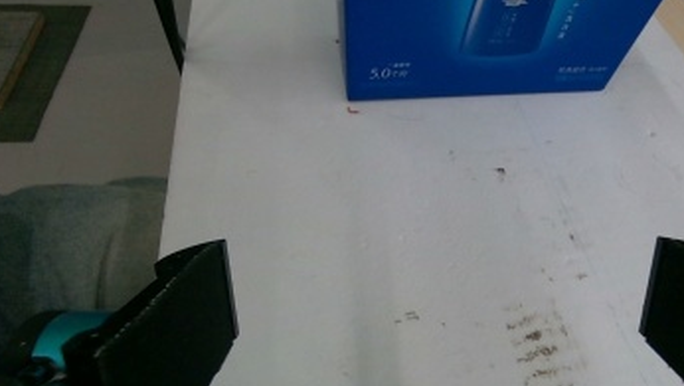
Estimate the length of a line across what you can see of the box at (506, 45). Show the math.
Real span ≈ 24.3 cm
Edge pixels: (342, 45), (629, 45)
Apparent span = 629 − 342 = 287 px
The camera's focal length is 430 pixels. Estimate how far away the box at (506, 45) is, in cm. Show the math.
Distance = focal length × real span ÷ apparent span = 430 × 24.3 ÷ 287 = 36.4 cm
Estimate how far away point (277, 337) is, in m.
0.268
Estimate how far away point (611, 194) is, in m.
0.344
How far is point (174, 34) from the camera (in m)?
0.387
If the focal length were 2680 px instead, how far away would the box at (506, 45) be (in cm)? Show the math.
Distance = focal length × real span ÷ apparent span = 2680 × 24.3 ÷ 287 = 226.9 cm
